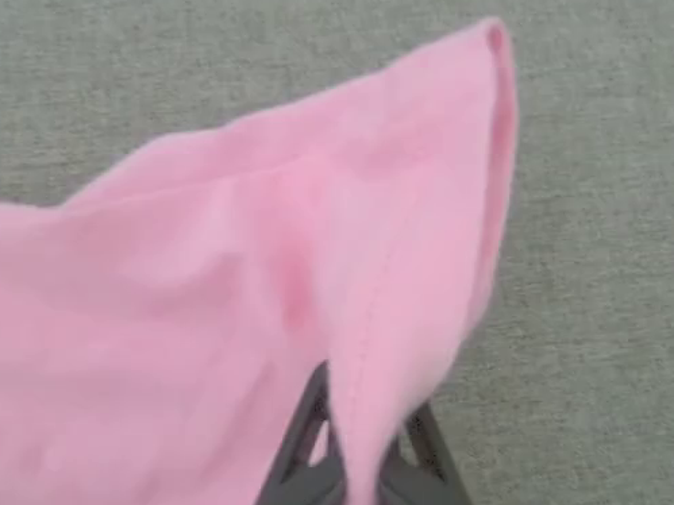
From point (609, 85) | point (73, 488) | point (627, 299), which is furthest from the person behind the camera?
point (609, 85)

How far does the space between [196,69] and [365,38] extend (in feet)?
0.147

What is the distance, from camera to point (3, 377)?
137 mm

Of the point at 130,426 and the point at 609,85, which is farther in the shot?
the point at 609,85

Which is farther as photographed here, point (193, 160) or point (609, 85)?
point (609, 85)

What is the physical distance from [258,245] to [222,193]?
1.5 cm

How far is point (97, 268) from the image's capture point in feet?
0.478

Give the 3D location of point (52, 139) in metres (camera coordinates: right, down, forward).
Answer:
(-0.068, -0.027, 0.163)

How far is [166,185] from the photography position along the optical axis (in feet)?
0.503

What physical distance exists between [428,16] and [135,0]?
79 mm

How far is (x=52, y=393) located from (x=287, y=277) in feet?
0.175

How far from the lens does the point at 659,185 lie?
0.544ft

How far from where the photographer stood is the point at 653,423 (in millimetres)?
143

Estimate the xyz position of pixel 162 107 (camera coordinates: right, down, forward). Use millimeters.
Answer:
(-43, -35, 168)

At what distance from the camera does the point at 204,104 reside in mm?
169

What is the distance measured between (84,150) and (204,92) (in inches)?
1.27

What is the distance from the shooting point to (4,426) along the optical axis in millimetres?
134

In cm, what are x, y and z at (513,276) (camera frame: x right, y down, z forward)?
(4.1, 0.6, 15.4)

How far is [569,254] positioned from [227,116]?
89 mm

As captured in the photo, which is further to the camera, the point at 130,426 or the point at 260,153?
the point at 260,153

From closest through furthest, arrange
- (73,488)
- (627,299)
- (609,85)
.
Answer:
(73,488), (627,299), (609,85)

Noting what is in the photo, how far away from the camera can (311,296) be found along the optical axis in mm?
142

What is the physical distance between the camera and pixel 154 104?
168 mm
